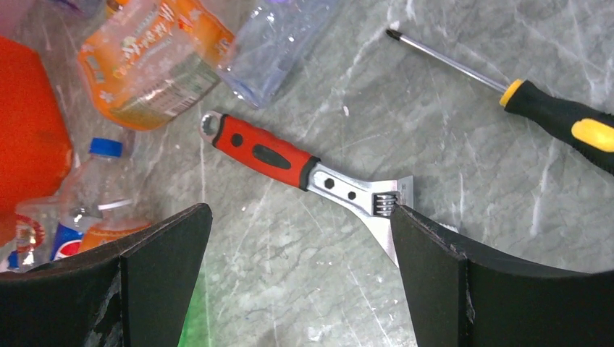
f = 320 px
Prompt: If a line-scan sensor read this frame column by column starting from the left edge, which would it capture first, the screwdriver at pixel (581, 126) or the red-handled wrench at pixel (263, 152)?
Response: The red-handled wrench.

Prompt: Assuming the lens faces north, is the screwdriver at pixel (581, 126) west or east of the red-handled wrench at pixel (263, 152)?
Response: East.

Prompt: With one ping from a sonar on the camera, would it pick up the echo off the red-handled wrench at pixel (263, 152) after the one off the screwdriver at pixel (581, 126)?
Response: Yes.

